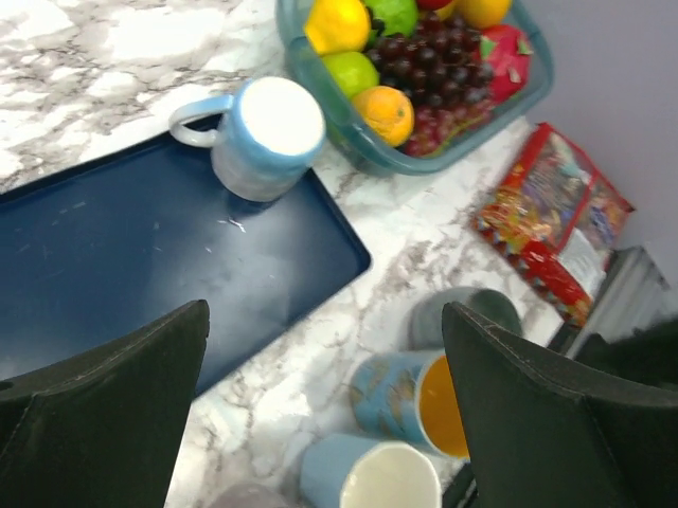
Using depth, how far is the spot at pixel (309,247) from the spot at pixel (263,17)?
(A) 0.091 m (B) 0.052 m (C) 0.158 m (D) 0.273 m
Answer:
(D)
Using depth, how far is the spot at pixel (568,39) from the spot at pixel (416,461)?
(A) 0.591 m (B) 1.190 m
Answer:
(A)
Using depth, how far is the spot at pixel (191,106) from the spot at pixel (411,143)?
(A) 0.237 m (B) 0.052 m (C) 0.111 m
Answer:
(A)
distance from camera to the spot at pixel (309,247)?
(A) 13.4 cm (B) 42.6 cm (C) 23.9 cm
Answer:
(B)
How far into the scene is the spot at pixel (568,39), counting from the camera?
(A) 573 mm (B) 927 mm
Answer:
(A)
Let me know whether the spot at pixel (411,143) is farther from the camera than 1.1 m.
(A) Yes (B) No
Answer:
(B)
